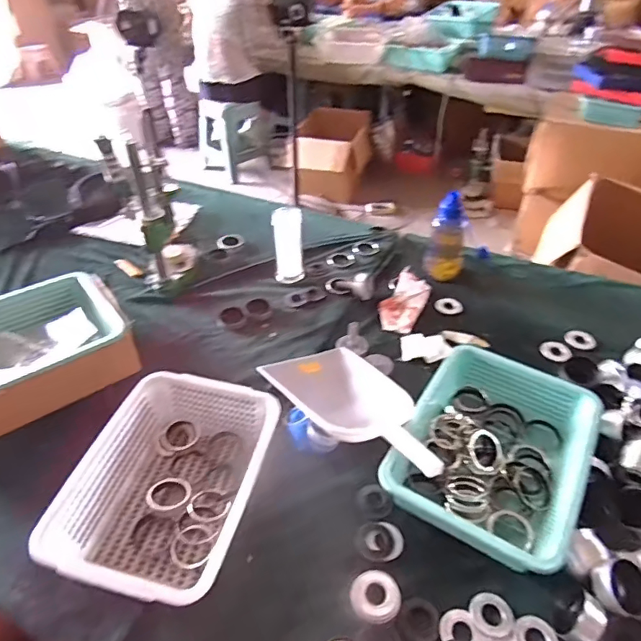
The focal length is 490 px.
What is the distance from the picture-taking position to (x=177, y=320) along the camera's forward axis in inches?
44.97

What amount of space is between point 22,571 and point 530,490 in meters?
0.80

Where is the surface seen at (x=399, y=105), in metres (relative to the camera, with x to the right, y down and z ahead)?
(0.429, -1.169, 2.654)

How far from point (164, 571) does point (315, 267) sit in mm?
800

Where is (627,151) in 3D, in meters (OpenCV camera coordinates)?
(1.156, -0.636, 1.836)

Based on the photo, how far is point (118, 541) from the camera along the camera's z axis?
750 mm

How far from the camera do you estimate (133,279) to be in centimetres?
125.8

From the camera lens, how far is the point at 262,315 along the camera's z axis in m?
1.13

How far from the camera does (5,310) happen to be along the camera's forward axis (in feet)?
3.32

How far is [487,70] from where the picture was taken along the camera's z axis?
238.0 cm

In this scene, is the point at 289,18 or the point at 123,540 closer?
the point at 123,540

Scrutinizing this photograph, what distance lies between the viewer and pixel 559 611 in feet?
2.20

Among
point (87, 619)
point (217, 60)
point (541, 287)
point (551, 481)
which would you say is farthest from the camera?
point (217, 60)

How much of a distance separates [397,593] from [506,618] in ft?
0.51

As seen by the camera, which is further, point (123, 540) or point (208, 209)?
point (208, 209)

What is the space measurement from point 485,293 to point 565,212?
48.3cm

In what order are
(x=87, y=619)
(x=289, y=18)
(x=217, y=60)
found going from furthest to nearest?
(x=217, y=60), (x=289, y=18), (x=87, y=619)

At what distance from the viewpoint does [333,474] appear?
0.84 meters

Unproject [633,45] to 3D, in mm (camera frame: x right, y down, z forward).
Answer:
(1121, -987, 1747)

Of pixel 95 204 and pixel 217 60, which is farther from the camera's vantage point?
pixel 217 60

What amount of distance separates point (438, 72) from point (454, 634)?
236.2 cm

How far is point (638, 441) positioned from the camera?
84.1 centimetres

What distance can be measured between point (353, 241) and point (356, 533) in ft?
2.70
